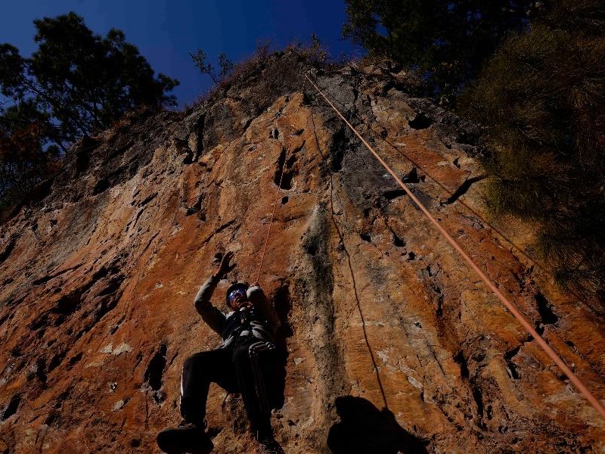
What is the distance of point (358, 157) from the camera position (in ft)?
17.9

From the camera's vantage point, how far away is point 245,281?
14.8ft

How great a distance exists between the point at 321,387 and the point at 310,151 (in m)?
3.46

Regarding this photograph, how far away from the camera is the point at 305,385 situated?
3458 mm

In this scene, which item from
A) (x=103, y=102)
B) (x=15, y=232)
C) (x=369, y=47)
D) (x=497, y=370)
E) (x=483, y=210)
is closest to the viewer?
(x=497, y=370)

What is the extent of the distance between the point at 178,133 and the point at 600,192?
25.0ft

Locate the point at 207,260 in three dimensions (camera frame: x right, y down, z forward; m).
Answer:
(-1.24, 0.44, 5.04)

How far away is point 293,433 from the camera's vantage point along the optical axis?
3.17 metres

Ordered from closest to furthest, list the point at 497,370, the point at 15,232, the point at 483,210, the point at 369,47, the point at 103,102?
1. the point at 497,370
2. the point at 483,210
3. the point at 15,232
4. the point at 369,47
5. the point at 103,102

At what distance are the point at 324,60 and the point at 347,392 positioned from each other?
7.24 metres

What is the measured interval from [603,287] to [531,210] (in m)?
1.00

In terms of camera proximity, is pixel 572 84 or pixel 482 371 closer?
pixel 482 371

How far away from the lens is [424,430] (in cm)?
284

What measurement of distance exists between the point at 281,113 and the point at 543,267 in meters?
4.92

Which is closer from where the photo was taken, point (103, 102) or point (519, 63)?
point (519, 63)

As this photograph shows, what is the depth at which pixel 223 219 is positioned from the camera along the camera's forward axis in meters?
5.59

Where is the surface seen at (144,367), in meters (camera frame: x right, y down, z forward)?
(-1.65, 1.47, 4.01)

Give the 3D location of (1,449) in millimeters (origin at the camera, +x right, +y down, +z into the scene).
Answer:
(-2988, 2206, 3792)

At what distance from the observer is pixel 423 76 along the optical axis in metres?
9.12

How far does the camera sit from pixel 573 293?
3.24 meters

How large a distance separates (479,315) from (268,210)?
2.90m

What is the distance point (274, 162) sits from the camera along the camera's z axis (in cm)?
593

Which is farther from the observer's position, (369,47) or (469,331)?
(369,47)
